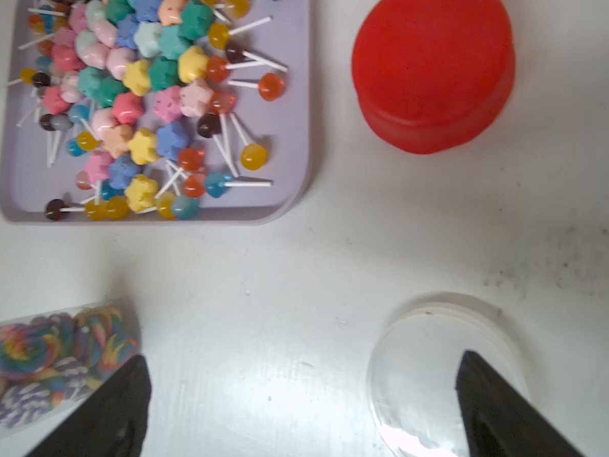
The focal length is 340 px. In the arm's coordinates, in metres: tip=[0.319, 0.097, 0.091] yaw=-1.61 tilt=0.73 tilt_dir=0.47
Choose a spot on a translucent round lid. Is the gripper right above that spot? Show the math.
Translucent round lid: at (417, 354)
Spot straight below the gripper: (364, 317)
Error right in the picture ≈ 0.025 m
Error up in the picture ≈ -0.013 m
Picture right, in the arm's axes = (cos(yaw), sin(yaw)) = (cos(-1.61), sin(-1.61)) = (-0.039, -0.999)
Picture up, in the arm's axes = (-sin(yaw), cos(yaw)) = (0.999, -0.039)
Move = error right · picture right + error up · picture up = 0.025 · (-0.039, -0.999) + (-0.013) · (0.999, -0.039) = (-0.014, -0.024) m
New position = tip + move = (0.319, 0.097) + (-0.014, -0.024) = (0.305, 0.073) m
Distance to move = √((-0.014)² + (-0.024)²) = 0.028 m
Lined up (within 0.02 m)? 0.028 ≥ 0.02, so no
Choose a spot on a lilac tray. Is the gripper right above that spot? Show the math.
Lilac tray: at (278, 122)
Spot straight below the gripper: (364, 317)
Error right in the picture ≈ -0.047 m
Error up in the picture ≈ 0.098 m
Picture right, in the arm's axes = (cos(yaw), sin(yaw)) = (cos(-1.61), sin(-1.61)) = (-0.039, -0.999)
Picture up, in the arm's axes = (-sin(yaw), cos(yaw)) = (0.999, -0.039)
Move = error right · picture right + error up · picture up = -0.047 · (-0.039, -0.999) + 0.098 · (0.999, -0.039) = (0.100, 0.043) m
New position = tip + move = (0.319, 0.097) + (0.100, 0.043) = (0.419, 0.140) m
Distance to move = √(0.100² + 0.043²) = 0.109 m
Lined up (within 0.02 m)? 0.109 ≥ 0.02, so no
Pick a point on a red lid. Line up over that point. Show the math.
Red lid: at (434, 44)
Spot straight below the gripper: (364, 317)
Error right in the picture ≈ 0.040 m
Error up in the picture ≈ 0.109 m
Picture right, in the arm's axes = (cos(yaw), sin(yaw)) = (cos(-1.61), sin(-1.61)) = (-0.039, -0.999)
Picture up, in the arm's axes = (-sin(yaw), cos(yaw)) = (0.999, -0.039)
Move = error right · picture right + error up · picture up = 0.040 · (-0.039, -0.999) + 0.109 · (0.999, -0.039) = (0.107, -0.044) m
New position = tip + move = (0.319, 0.097) + (0.107, -0.044) = (0.426, 0.053) m
Distance to move = √(0.107² + (-0.044)²) = 0.116 m
Lined up to begin with (within 0.02 m)? 0.116 ≥ 0.02, so no
